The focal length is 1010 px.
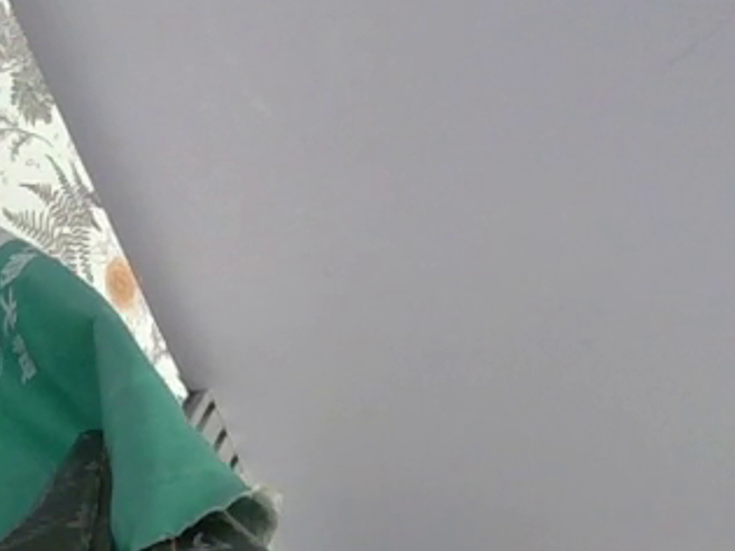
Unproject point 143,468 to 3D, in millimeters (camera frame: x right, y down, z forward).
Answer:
(-26, 22, 114)

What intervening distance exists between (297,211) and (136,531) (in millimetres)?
671

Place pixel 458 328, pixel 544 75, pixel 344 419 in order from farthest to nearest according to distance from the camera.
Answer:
pixel 344 419 → pixel 458 328 → pixel 544 75

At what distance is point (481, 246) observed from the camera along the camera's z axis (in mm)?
750

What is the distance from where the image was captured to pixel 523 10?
66.1 cm

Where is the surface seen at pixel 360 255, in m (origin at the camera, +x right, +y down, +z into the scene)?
(-0.008, -0.014, 0.774)

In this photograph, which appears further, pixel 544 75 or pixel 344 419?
pixel 344 419

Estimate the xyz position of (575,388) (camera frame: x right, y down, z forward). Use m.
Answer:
(0.150, 0.086, 0.798)

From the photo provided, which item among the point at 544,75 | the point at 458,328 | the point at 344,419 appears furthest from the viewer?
the point at 344,419

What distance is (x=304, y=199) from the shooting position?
75.8 centimetres

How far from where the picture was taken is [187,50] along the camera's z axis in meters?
0.715

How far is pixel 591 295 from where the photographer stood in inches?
29.70

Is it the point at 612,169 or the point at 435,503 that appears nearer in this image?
the point at 612,169

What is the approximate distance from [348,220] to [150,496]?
0.658 meters

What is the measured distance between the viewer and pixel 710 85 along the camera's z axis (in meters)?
0.664

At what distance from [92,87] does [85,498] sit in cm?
68.3

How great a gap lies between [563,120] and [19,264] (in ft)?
1.871

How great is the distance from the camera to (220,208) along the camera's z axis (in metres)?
0.776

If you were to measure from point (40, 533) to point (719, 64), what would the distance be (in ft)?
2.063

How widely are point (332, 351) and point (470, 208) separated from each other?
169mm

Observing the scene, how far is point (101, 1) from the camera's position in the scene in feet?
2.323

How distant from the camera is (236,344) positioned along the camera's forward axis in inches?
33.09

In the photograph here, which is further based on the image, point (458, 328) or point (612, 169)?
point (458, 328)
